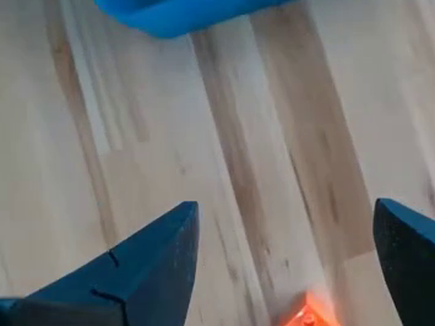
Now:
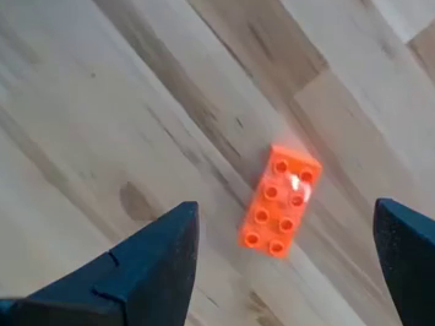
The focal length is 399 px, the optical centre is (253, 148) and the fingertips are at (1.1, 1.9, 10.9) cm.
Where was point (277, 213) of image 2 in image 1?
out of view
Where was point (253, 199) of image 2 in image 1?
out of view
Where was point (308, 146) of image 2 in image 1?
[338, 313]
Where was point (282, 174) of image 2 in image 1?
out of view
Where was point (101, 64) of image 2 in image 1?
[194, 164]
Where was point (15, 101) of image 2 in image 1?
[112, 161]
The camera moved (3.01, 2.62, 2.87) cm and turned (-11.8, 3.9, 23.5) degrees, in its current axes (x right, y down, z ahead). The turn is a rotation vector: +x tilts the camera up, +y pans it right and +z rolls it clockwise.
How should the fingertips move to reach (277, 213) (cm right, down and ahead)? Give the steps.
Match in image 1: out of view, so can't triangulate
Depth: about 24.2 cm
Right of the camera = (x - centre x) * depth / focal length = (277 - 253) * 24.2 / 399 = 1.5 cm
Down from the camera = (y - centre y) * depth / focal length = (213 - 148) * 24.2 / 399 = 3.9 cm
From the fingertips = (right, down, depth) - fingertips = (1.5, 3.9, 24.2) - (1.1, 1.9, 10.9) = (0.4, 2.0, 13.3) cm
Would closing now pinch that exact spot? no
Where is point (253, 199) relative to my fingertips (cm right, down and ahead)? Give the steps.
Match in image 1: out of view, so can't triangulate
Depth: about 26.2 cm
Right of the camera = (x - centre x) * depth / focal length = (253 - 253) * 26.2 / 399 = 0.0 cm
Down from the camera = (y - centre y) * depth / focal length = (199 - 148) * 26.2 / 399 = 3.3 cm
From the fingertips = (right, down, depth) - fingertips = (0.0, 3.3, 26.2) - (1.1, 1.9, 10.9) = (-1.1, 1.4, 15.3) cm
Would closing now pinch that exact spot? no
